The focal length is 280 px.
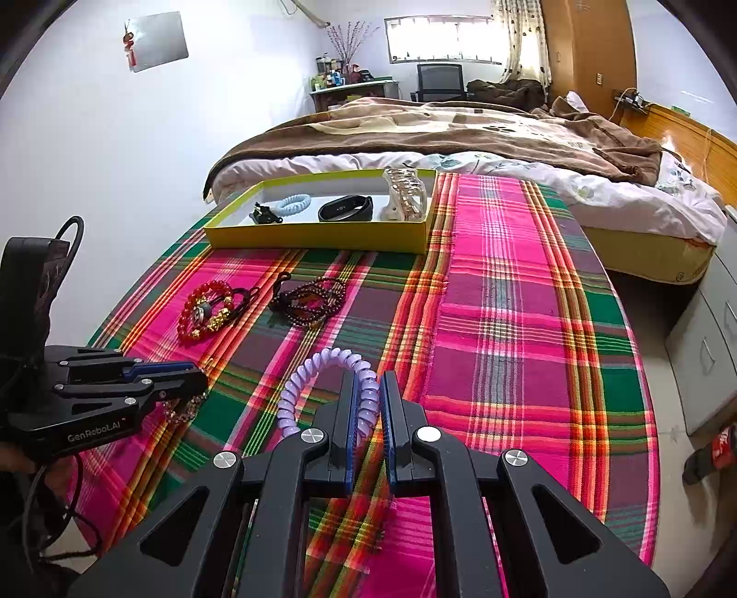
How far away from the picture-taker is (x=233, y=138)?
4.836 ft

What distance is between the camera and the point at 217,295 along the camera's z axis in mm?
258

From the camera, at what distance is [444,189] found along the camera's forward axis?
358 millimetres

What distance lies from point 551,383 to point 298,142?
98.9 cm

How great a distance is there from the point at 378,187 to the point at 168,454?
1.255 ft

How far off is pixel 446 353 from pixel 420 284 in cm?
7.0

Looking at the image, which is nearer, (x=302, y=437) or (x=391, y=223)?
(x=302, y=437)

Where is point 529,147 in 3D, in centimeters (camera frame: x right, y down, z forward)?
(54.4, -53.7, 71.5)

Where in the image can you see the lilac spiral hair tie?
(322, 381)

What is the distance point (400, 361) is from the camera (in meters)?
0.179

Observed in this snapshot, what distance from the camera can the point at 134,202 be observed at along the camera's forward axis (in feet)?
3.212

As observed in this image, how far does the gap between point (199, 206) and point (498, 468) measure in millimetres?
1784

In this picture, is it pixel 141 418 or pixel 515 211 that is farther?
pixel 515 211

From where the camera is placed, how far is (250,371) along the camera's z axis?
190mm

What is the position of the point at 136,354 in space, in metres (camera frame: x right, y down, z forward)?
(-0.236, 0.047, 0.217)

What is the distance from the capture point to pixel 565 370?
151 mm

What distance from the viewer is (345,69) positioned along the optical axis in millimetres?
2052

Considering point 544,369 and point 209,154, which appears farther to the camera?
point 209,154
